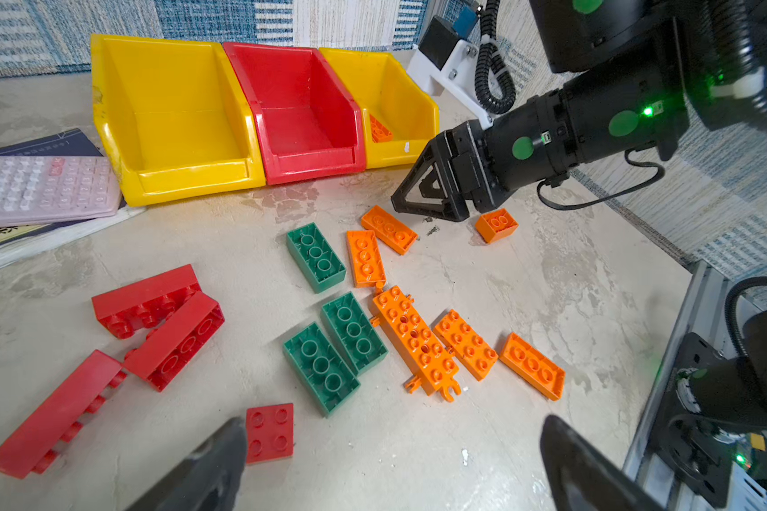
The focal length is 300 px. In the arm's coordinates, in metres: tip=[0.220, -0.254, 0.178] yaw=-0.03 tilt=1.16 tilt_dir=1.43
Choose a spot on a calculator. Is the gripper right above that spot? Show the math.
Calculator: pixel (42, 190)
Spot straight below the gripper: (332, 478)
Offset right in the image ≈ -0.273 m
Offset up in the image ≈ 0.185 m
Image right, in the arm's axes = (cos(yaw), sin(yaw)) = (cos(-0.03), sin(-0.03)) = (1.000, -0.030)
Image up, in the arm's axes = (-sin(yaw), cos(yaw)) = (0.030, 1.000)
Move = offset right × image right + offset up × image up = -0.273 × (1.000, -0.030) + 0.185 × (0.030, 1.000) = (-0.267, 0.193) m
Target = tip + move = (0.220, -0.254) + (-0.267, 0.193) = (-0.047, -0.061) m
Length of the move = √((-0.267)² + 0.193²) = 0.329 m
Lined up (within 0.02 m)? 0.329 ≥ 0.02, so no
